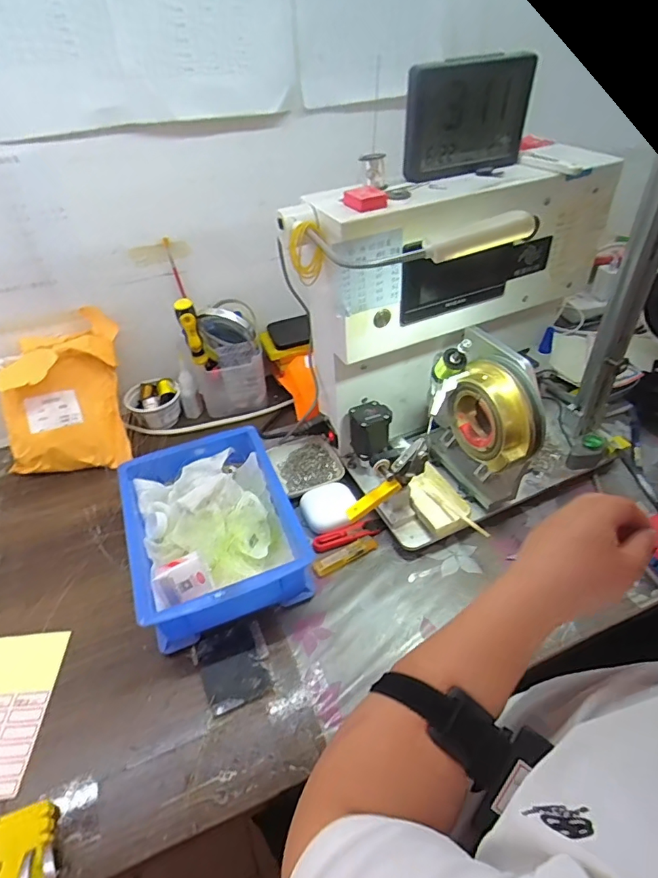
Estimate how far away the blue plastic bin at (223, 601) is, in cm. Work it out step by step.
Edges: (173, 446), (242, 618)
Real span across the line of sight ≈ 21.8 cm
Apparent span = √((242 - 173)² + (618 - 446)²) = 185 px
Focal length ≈ 490 px
Distance from the camera = focal length · real span / apparent span = 490 · 21.8 / 185 = 57.7 cm
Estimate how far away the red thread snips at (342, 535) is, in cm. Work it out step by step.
Edges: (314, 551), (381, 528)
Real span across the line of sight ≈ 8.5 cm
Apparent span = √((381 - 314)² + (551 - 528)²) = 71 px
Distance from the camera = focal length · real span / apparent span = 490 · 8.5 / 71 = 58.7 cm
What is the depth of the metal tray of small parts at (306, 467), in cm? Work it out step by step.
Edges: (278, 475), (335, 450)
Real span across the line of sight ≈ 8.6 cm
Apparent span = √((335 - 278)² + (475 - 450)²) = 62 px
Distance from the camera = focal length · real span / apparent span = 490 · 8.6 / 62 = 68.0 cm
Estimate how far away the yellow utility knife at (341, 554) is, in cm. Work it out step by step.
Edges: (313, 571), (377, 541)
Real span across the line of sight ≈ 8.1 cm
Apparent span = √((377 - 313)² + (571 - 541)²) = 71 px
Distance from the camera = focal length · real span / apparent span = 490 · 8.1 / 71 = 55.9 cm
